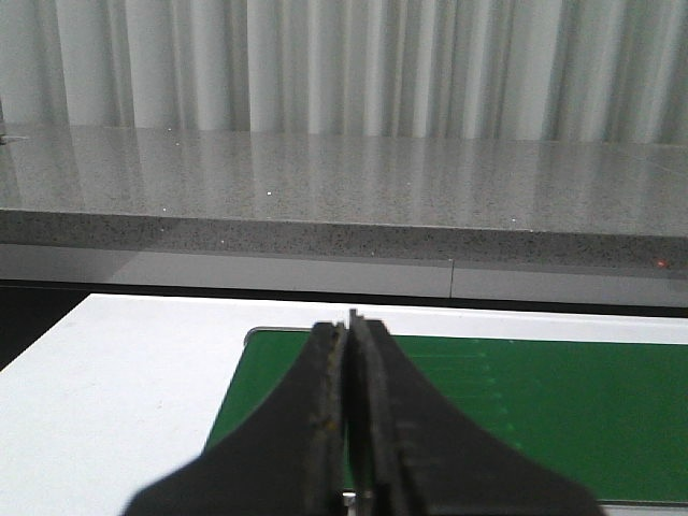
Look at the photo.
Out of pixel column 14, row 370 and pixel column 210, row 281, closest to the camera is pixel column 14, row 370.
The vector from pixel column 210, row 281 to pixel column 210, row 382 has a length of 178 millimetres.
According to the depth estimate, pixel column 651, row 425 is 308 millimetres from the camera.
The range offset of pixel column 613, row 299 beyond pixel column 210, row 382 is 138 millimetres.
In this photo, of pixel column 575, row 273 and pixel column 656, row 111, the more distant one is pixel column 656, row 111.
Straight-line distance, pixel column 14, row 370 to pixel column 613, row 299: 604 millimetres.
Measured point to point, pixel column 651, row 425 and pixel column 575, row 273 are 289 millimetres apart.
